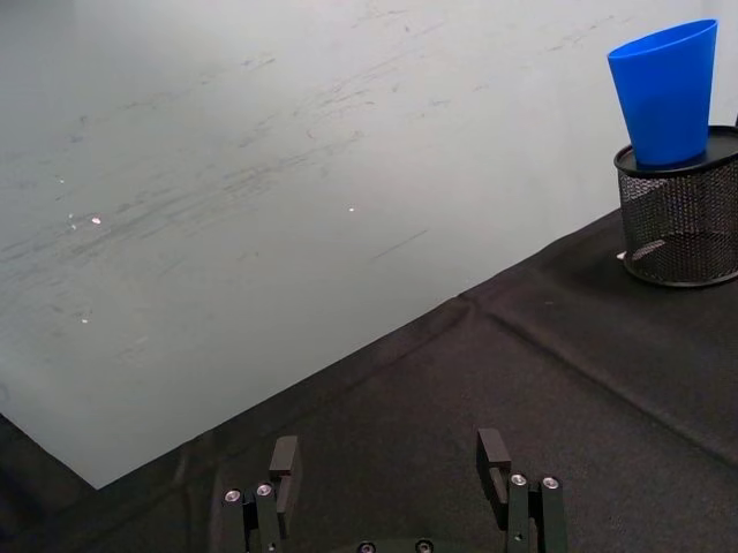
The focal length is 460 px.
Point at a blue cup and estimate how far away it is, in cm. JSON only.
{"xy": [662, 69], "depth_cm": 28.7}
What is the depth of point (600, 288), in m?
0.374
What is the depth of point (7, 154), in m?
0.539
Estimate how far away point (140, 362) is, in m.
0.660
